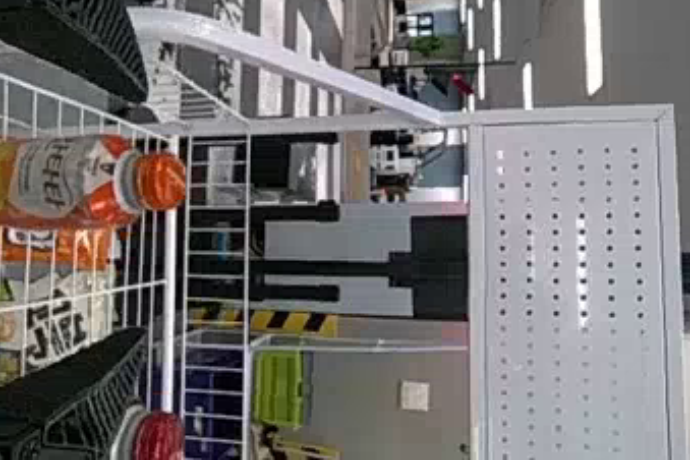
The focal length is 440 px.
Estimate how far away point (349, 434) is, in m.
2.08
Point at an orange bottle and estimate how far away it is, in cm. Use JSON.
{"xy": [82, 182], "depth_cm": 27.0}
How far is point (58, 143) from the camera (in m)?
0.28
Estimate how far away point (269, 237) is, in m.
2.35
